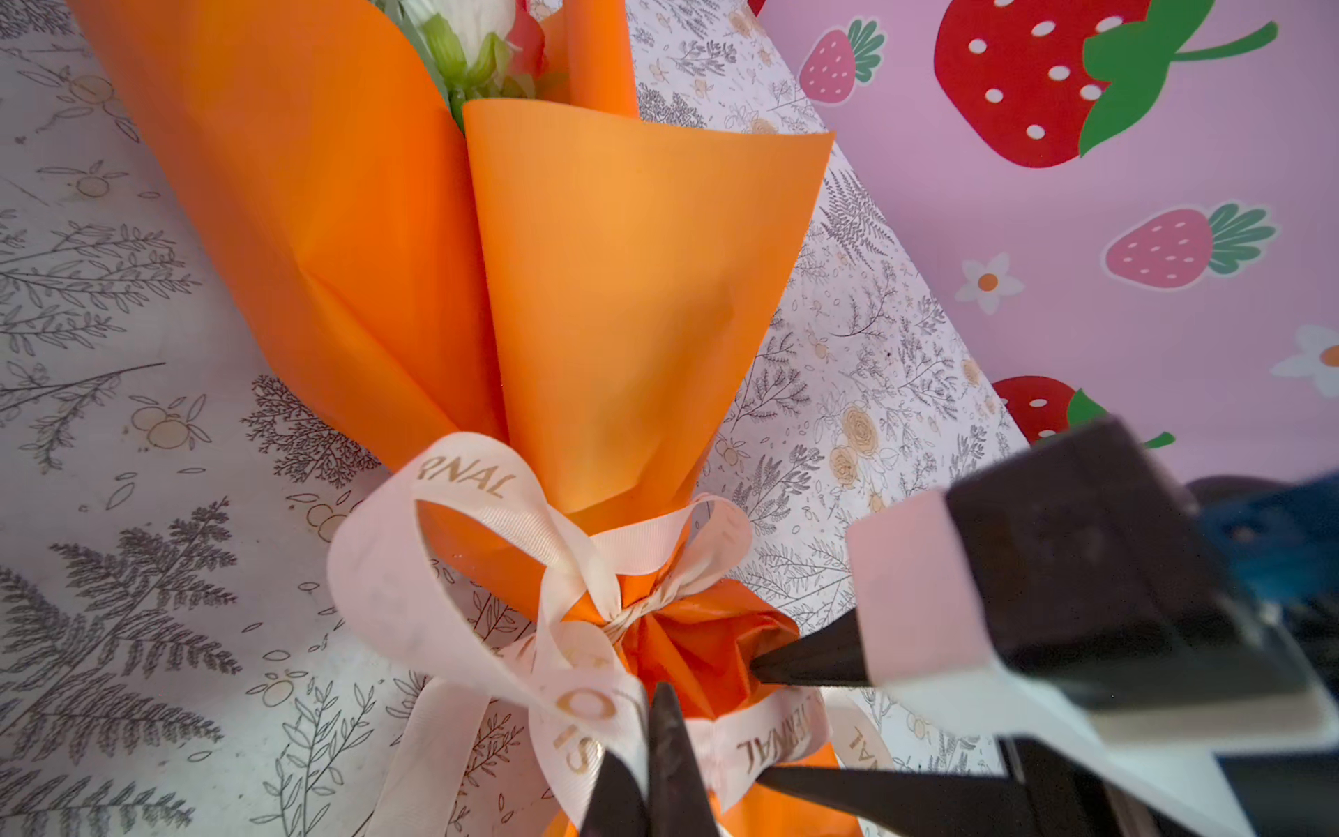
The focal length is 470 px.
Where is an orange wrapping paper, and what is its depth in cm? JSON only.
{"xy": [634, 231], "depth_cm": 14.9}
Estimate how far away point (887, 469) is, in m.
0.364
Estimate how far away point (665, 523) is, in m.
0.165
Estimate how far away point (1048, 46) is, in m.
0.413
